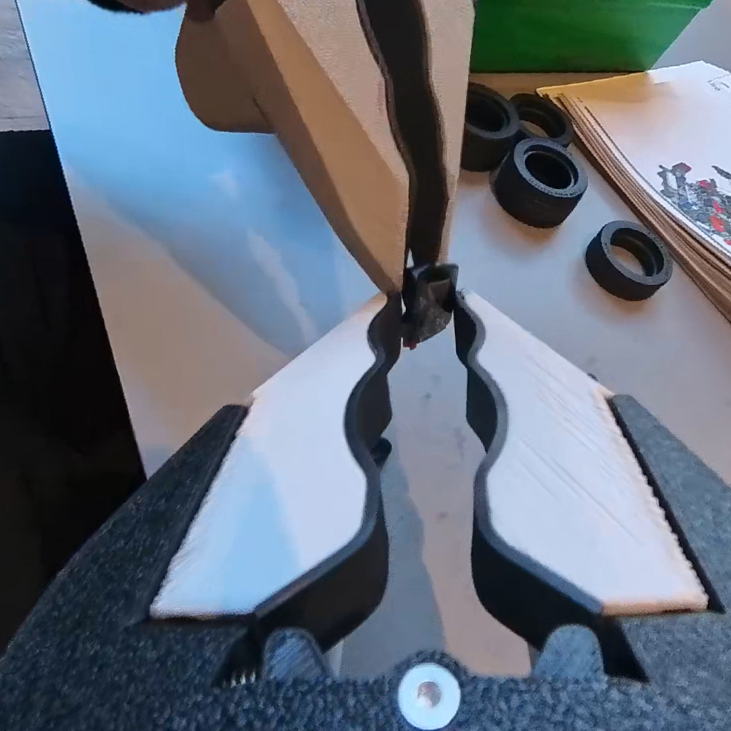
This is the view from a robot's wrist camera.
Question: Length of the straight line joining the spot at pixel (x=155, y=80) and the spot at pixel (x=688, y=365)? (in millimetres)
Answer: 287

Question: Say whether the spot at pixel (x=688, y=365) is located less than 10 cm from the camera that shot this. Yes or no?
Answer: no

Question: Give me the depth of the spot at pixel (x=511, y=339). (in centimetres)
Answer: 11.0

